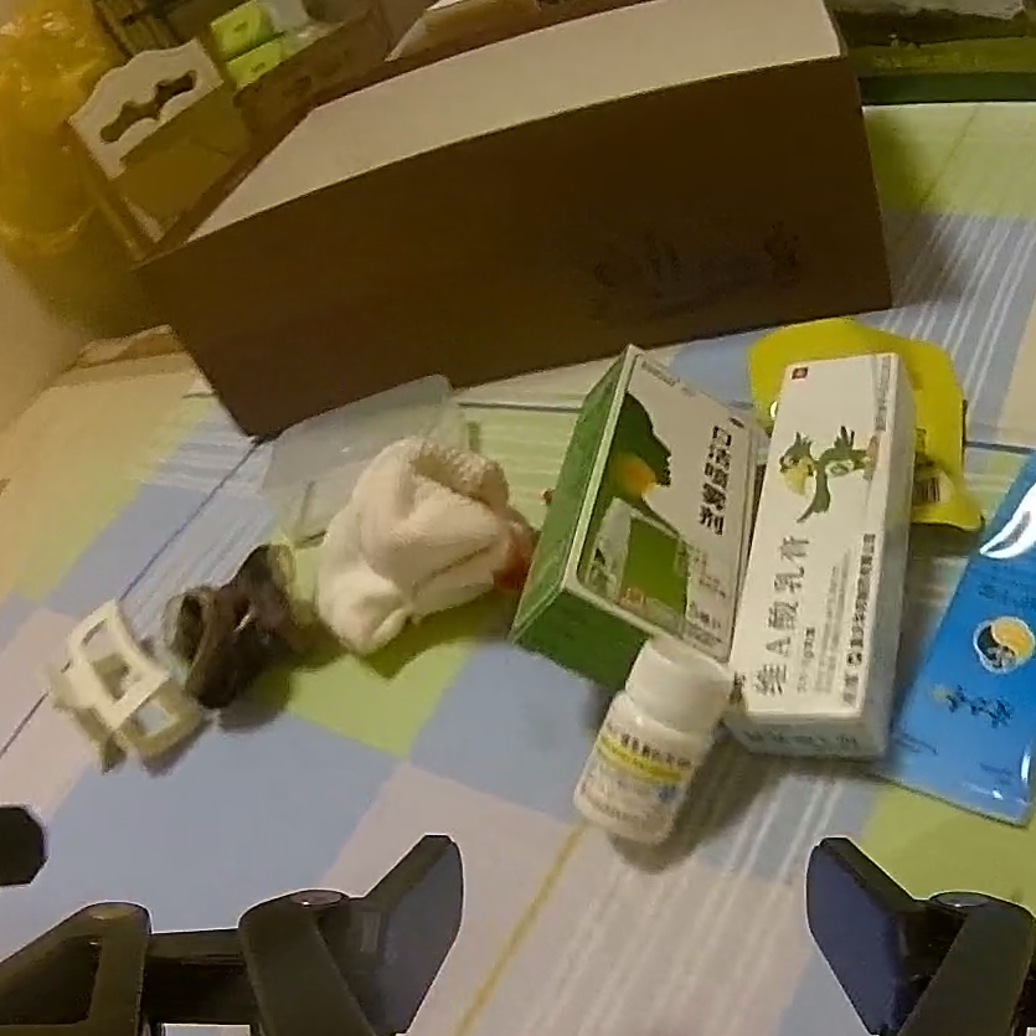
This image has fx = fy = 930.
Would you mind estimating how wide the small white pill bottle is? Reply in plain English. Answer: The small white pill bottle: about 2.6 cm.
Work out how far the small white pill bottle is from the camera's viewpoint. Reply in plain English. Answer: Roughly 22.7 cm.
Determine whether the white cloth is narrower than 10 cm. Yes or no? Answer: Yes
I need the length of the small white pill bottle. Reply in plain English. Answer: It's about 5.1 cm long.
